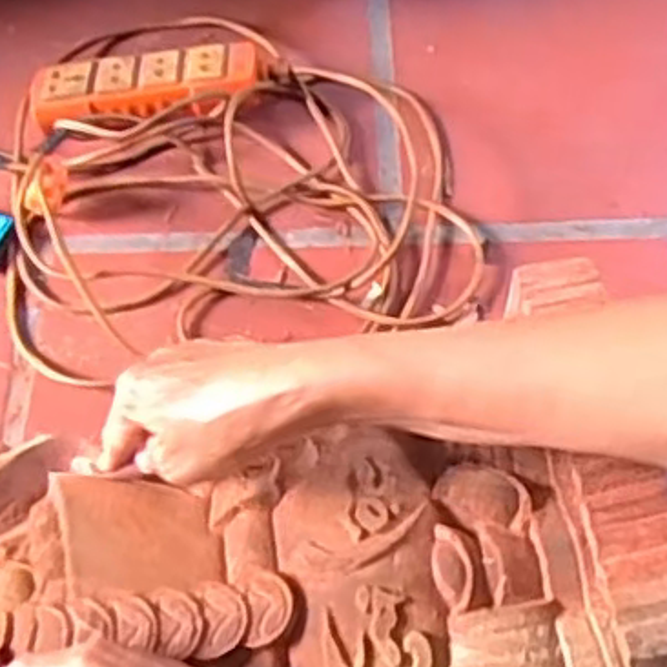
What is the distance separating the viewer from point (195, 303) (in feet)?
2.571

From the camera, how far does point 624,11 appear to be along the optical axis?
0.948 meters

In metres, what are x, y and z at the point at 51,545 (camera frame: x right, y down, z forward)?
(-0.139, 0.105, 0.507)

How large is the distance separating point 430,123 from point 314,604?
0.518 meters

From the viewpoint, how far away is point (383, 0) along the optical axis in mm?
963

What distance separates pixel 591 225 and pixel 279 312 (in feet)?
0.865

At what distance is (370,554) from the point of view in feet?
1.541

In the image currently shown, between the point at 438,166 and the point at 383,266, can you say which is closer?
the point at 383,266

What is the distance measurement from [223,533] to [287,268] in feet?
1.105

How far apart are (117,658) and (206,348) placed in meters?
0.137

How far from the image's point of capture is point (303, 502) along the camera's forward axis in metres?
0.498

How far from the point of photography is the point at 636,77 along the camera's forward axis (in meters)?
0.907

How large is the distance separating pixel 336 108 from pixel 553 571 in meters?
0.520

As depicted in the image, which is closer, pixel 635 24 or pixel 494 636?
pixel 494 636

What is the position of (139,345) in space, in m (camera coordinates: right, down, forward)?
(-0.148, 0.009, 0.782)

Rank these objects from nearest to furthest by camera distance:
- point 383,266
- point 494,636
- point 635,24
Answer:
point 494,636
point 383,266
point 635,24

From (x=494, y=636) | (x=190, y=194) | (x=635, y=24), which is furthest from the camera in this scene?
(x=635, y=24)

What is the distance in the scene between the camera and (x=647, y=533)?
0.467 metres

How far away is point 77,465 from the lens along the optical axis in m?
0.551

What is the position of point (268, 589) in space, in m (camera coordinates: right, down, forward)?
(-0.030, 0.117, 0.472)

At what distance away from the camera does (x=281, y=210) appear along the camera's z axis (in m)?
0.830

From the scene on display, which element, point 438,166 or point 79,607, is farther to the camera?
point 438,166

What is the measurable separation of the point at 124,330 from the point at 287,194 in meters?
0.172
